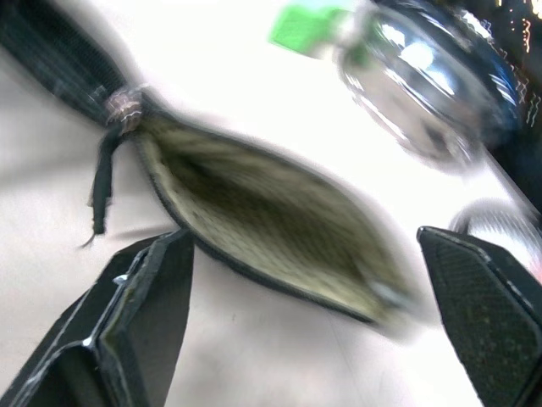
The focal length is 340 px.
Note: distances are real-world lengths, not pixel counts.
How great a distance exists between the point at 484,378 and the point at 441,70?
359mm

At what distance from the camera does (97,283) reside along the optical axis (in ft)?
0.215

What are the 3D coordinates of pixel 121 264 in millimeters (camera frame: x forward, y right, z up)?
(71, -31, -13)

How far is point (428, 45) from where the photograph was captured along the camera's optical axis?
355 millimetres

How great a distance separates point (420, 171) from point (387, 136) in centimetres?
5.4

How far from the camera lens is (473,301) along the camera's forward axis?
0.245 feet

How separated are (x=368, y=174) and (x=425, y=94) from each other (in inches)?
4.34

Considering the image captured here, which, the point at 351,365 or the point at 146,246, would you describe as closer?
the point at 146,246

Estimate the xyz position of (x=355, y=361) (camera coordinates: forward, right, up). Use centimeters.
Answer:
(19.3, 5.2, -9.2)

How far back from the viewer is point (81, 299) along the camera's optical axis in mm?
65

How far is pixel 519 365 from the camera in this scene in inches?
2.42

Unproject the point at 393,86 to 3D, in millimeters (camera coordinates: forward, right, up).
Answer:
(356, 136, 126)

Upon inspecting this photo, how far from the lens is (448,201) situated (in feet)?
1.145

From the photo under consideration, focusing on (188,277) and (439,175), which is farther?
(439,175)

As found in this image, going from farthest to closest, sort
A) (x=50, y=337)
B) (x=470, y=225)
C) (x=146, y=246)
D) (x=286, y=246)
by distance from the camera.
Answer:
(x=470, y=225) → (x=286, y=246) → (x=146, y=246) → (x=50, y=337)

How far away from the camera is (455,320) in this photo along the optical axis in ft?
0.273

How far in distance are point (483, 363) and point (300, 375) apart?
0.128 meters

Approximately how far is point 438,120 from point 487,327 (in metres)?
0.347

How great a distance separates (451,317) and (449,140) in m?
0.356

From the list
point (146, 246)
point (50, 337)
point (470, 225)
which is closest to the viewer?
point (50, 337)

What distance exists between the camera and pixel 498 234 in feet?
1.061

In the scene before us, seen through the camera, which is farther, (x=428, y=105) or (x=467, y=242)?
(x=428, y=105)

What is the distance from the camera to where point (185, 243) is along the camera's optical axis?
0.092 m
